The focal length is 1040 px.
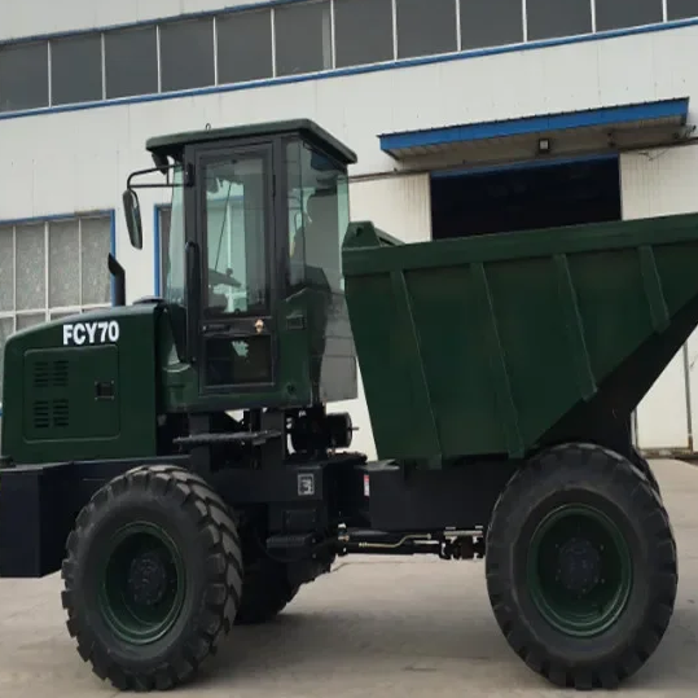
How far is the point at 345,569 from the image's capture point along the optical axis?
10.1 m

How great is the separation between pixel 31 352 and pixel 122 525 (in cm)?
154

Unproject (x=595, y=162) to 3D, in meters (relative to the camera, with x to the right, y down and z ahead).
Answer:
(4.04, -3.06, 16.71)

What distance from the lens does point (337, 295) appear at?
693cm

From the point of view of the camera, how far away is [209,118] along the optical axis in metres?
18.3

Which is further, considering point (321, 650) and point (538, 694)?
point (321, 650)

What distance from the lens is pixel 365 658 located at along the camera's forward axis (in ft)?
22.0

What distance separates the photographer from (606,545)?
18.8 ft

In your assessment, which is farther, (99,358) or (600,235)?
(99,358)

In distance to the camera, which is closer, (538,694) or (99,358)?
(538,694)

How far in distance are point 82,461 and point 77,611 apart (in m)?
1.02

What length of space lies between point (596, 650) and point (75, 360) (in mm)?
3744

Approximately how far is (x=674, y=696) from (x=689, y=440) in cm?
1058

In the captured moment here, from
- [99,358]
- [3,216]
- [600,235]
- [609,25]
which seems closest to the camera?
[600,235]

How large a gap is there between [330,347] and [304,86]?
465 inches

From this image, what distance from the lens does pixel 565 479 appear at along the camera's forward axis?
570 centimetres

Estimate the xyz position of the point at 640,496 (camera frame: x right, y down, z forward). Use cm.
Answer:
(157, 79, 556)

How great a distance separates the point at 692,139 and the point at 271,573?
11.0m

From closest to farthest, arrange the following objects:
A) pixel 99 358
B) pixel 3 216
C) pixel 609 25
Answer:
pixel 99 358, pixel 609 25, pixel 3 216

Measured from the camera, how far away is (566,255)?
567 centimetres

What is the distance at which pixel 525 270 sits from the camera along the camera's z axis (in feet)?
18.9

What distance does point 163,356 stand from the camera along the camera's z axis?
6.75 meters

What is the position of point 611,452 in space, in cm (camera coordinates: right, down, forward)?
(147, 58, 577)
